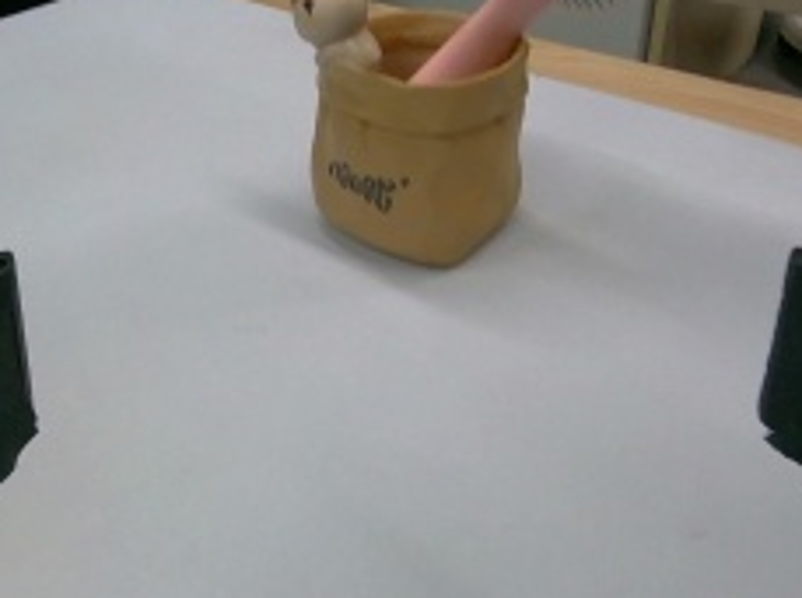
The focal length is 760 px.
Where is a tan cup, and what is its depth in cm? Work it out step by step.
Pixel: (415, 145)
Edge pixels: (317, 131), (517, 145)
Apparent span = sqrt((517 - 317)^2 + (145 - 131)^2) = 200 px
Physical span ≈ 7.5 cm
Distance = focal length * physical span / apparent span = 760 * 7.5 / 200 = 28.5 cm
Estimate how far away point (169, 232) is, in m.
0.330
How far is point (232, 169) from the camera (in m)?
0.373
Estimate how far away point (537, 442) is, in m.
0.222
